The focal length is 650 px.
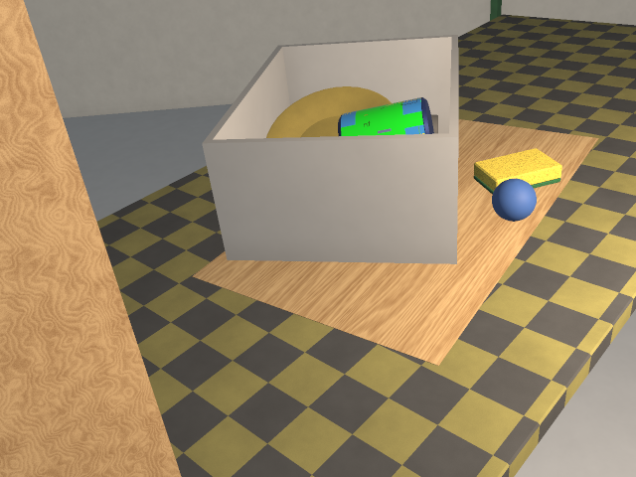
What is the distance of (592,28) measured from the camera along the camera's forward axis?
1.558 metres

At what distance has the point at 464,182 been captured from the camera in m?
0.977

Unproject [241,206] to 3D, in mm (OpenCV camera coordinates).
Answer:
(-96, -41, 811)

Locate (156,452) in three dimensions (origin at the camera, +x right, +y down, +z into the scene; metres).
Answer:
(-0.114, 0.151, 0.453)

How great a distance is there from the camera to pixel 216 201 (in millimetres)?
814

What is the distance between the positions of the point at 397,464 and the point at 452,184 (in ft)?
1.074

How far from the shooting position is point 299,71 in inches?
43.66

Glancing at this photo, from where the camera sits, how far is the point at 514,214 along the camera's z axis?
2.764 feet

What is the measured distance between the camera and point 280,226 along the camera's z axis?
817mm

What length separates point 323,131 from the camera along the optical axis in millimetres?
918

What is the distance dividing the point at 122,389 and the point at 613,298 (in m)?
0.545

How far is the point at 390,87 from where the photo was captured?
1.097 meters

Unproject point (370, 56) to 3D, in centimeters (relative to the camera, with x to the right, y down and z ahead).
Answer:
(8.7, -30.3, 107.4)

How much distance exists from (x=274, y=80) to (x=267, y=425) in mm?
614

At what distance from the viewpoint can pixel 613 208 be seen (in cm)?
87.4

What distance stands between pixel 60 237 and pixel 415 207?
0.492 metres
